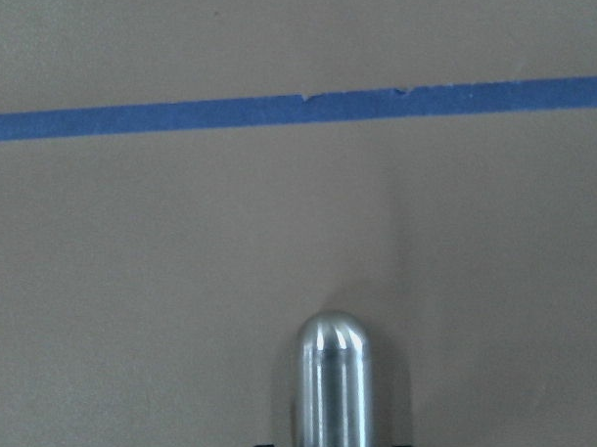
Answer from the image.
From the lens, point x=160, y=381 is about 16.8cm away.
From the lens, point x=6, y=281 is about 17.3cm away.
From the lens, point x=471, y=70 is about 15.0cm away.
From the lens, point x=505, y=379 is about 15.4cm away.
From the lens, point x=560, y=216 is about 14.9cm away.
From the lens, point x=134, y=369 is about 16.9cm away.
